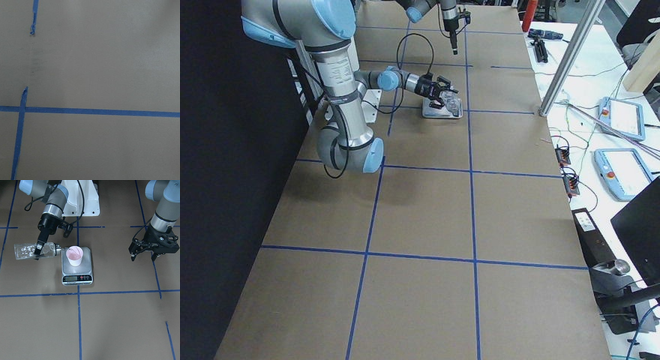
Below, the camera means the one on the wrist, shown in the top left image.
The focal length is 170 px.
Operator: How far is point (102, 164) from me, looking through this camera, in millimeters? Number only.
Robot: 304
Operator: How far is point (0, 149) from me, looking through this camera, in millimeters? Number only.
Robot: 298
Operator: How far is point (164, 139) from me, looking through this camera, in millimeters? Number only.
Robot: 321
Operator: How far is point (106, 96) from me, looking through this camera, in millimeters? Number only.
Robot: 333
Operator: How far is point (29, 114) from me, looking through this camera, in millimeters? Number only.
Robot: 315
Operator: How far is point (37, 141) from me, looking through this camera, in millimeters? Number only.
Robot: 305
